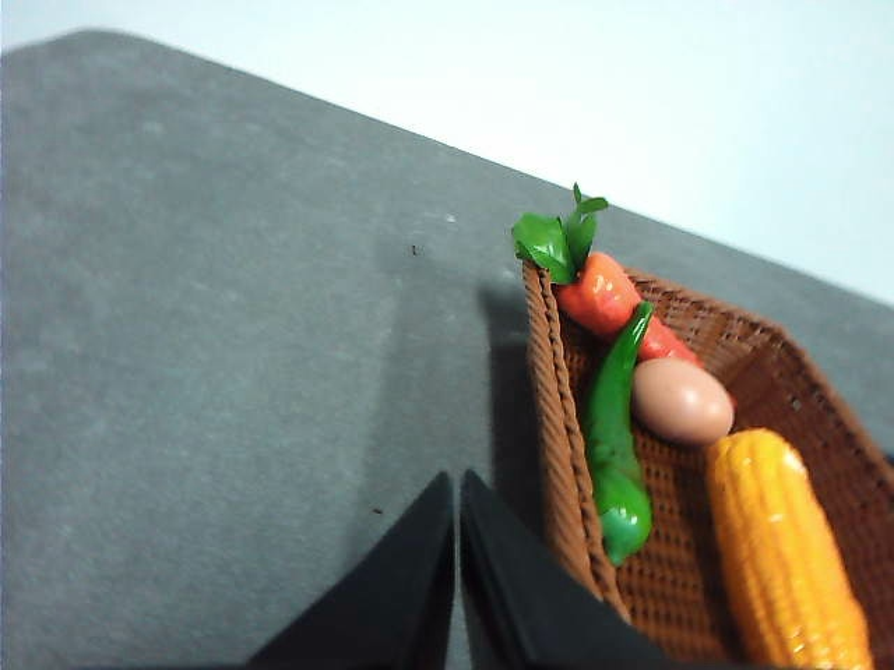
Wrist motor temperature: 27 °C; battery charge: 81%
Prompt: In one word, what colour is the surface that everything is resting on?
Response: Grey

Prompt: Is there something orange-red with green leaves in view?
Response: Yes, there is an orange-red item with green leaves at its end.

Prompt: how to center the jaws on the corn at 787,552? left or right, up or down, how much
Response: The move is 13.1cm right and 10.0cm down.

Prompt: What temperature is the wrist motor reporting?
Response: The wrist motor is reporting 27 °C.

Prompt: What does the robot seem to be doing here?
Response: It seems to be picking up or placing food items at a basket.

